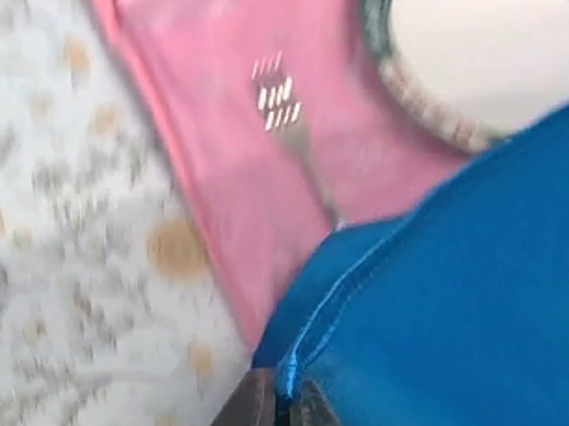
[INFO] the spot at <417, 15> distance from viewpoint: 19.8 in.
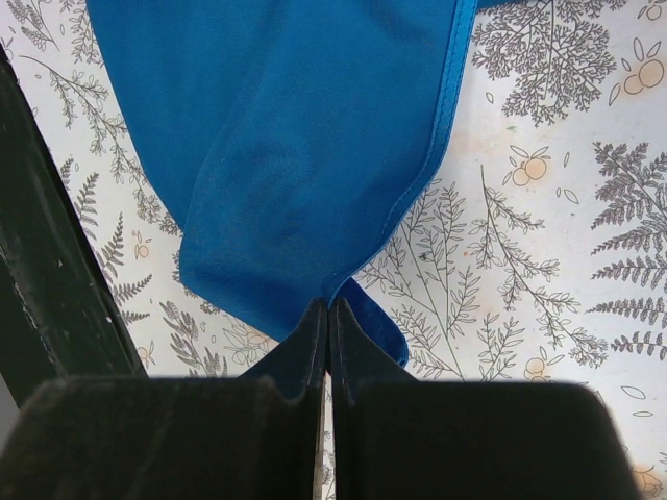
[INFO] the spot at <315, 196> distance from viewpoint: 8.2 in.
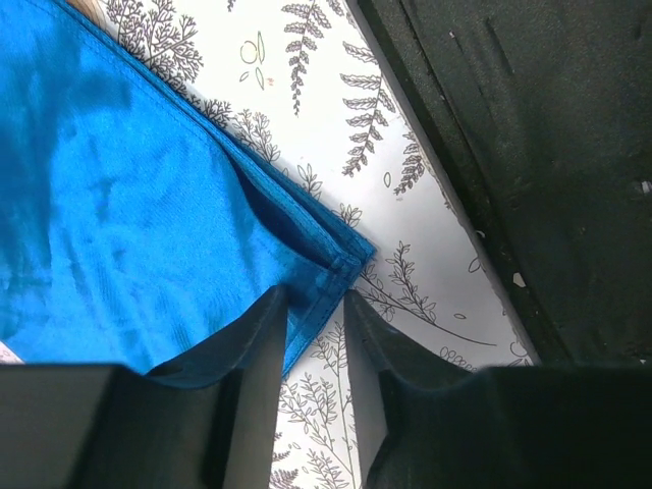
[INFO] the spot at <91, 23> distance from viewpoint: 6.4 in.
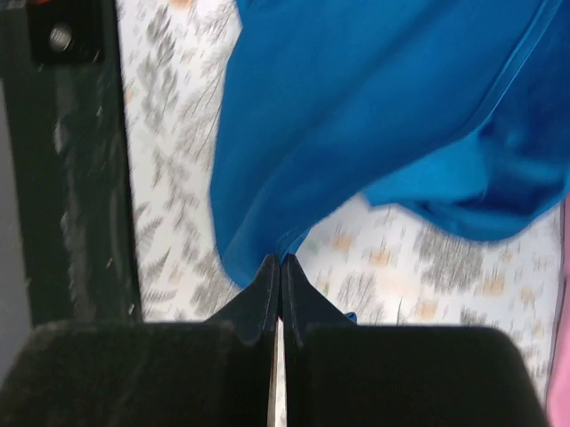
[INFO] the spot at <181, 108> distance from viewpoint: 12.2 in.
